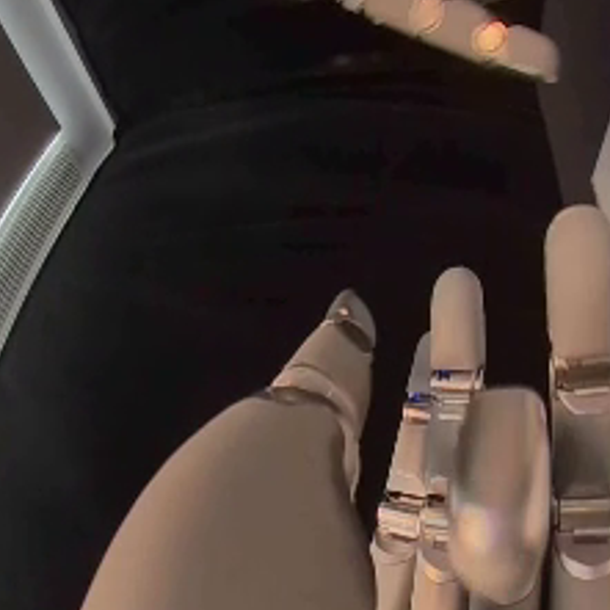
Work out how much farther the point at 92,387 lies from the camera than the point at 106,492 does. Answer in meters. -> 0.145
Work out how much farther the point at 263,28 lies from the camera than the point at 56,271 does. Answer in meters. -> 0.202
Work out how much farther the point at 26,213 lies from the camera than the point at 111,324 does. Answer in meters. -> 0.341
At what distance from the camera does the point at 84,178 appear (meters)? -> 1.367
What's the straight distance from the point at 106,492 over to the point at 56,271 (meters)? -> 0.721
